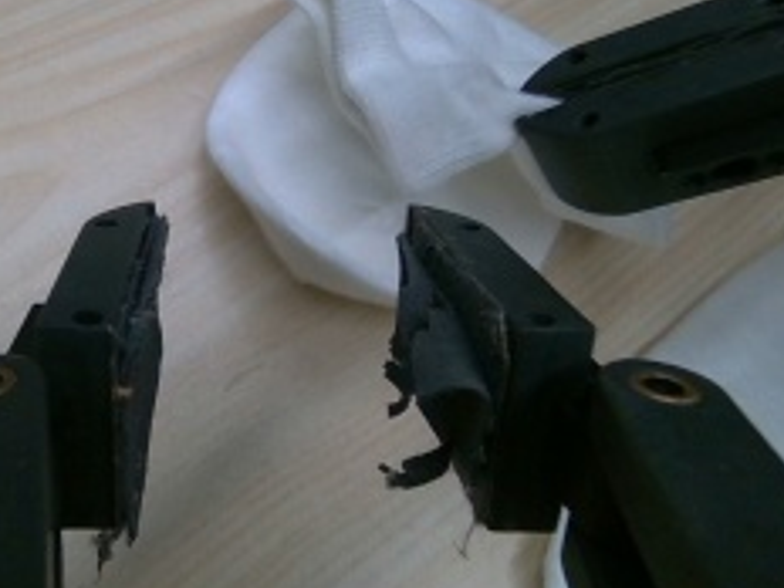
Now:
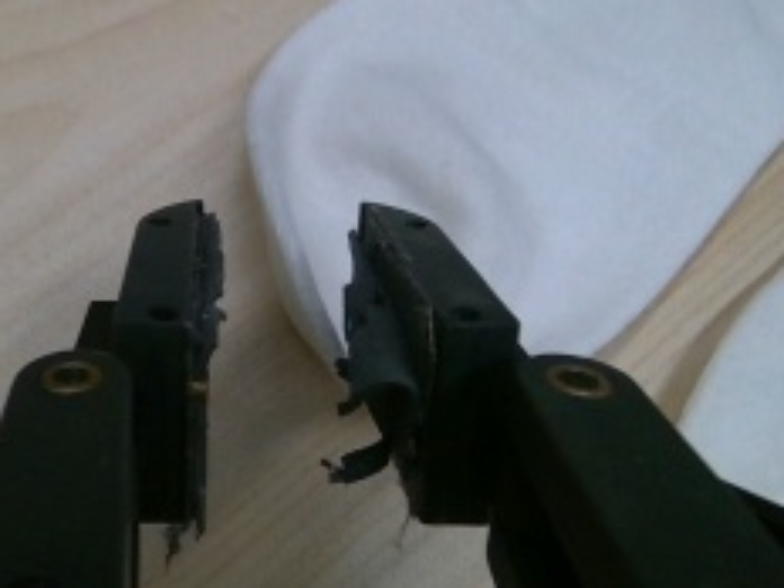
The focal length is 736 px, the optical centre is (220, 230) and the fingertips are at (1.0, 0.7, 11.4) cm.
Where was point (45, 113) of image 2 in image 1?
[28, 179]
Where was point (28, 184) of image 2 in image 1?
[11, 242]
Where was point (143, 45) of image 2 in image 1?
[118, 121]
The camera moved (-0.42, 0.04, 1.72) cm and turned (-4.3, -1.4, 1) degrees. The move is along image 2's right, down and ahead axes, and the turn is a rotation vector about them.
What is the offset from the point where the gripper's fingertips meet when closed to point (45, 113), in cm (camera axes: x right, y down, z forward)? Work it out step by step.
In image 1: (28, 179)
Lens distortion: small
Corrected for the turn = (28, 179) rotated by (4.3, 1.4, -1) degrees = (44, 127)
Parallax in y = 127 - 113 = 14 px
Pixels from centre = 127 - 230 = -103 px
Depth = (focal length · move down - pixels from centre · move ahead) / parallax = (736 · 0.04 - (-103) · 1.72) / 14 = (29.44 - (-177.16)) / 14 = 206.6 / 14 = 14.8 cm
Right of the camera = (x - centre x) · depth / focal length = (45 - 220) · 14.8 / 736 = -3.5 cm
Down from the camera = (y - centre y) · depth / focal length = (113 - 230) · 14.8 / 736 = -2.4 cm
Offset = (right, down, depth) - fingertips = (-3.5, -2.4, 14.8) - (1.0, 0.7, 11.4) = (-4.5, -3.1, 3.4) cm
Between the fingers? no
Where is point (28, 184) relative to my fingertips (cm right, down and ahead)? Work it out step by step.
In image 1: (11, 242)
Lens distortion: small
Corrected for the turn = (11, 242) rotated by (4.3, 1.4, -1) degrees = (30, 190)
Parallax in y = 190 - 184 = 6 px, too small to triangulate
Estimated depth ≈ 13.4 cm
Right of the camera = (x - centre x) · depth / focal length = (28 - 220) · 13.4 / 736 = -3.5 cm
Down from the camera = (y - centre y) · depth / focal length = (184 - 230) · 13.4 / 736 = -0.8 cm
Offset = (right, down, depth) - fingertips = (-3.5, -0.8, 13.4) - (1.0, 0.7, 11.4) = (-4.5, -1.5, 2.0) cm
Between the fingers? no
